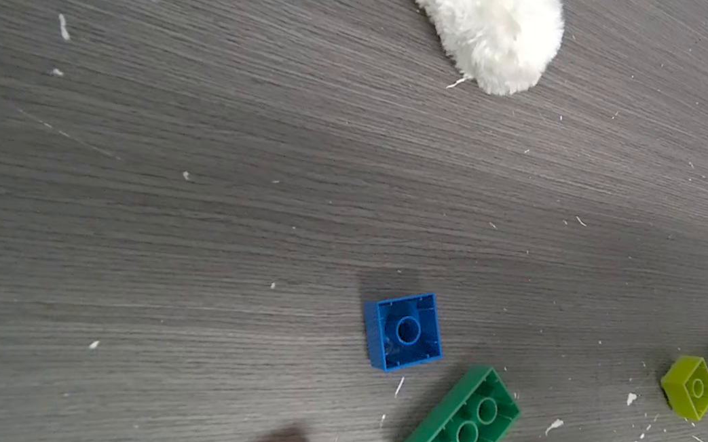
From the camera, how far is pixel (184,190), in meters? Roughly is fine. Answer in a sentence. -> Pixel (184,190) lies at roughly 0.22 m from the camera.
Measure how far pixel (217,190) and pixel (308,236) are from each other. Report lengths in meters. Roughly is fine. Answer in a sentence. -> The distance of pixel (217,190) from pixel (308,236) is about 0.04 m.
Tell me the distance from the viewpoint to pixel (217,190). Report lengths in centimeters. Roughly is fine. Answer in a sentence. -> Pixel (217,190) lies at roughly 23 cm from the camera.
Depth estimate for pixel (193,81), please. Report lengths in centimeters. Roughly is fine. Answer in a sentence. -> The range from the camera to pixel (193,81) is 23 cm.
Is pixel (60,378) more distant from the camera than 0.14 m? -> Yes
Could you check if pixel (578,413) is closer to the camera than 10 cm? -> No
